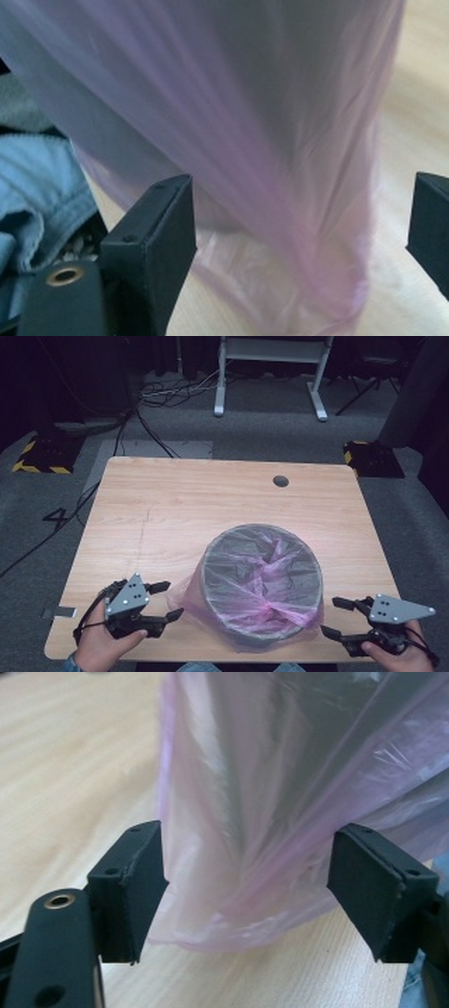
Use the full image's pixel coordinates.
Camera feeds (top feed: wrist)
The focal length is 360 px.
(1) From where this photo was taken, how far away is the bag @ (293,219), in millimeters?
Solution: about 208 mm
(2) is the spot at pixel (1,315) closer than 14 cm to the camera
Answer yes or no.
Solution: no
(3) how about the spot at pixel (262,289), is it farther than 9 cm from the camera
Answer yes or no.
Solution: yes
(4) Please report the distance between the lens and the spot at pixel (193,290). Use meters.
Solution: about 0.193 m
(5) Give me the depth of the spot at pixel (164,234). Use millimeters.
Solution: about 79 mm
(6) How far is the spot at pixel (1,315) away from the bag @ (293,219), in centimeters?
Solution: about 18.7 cm
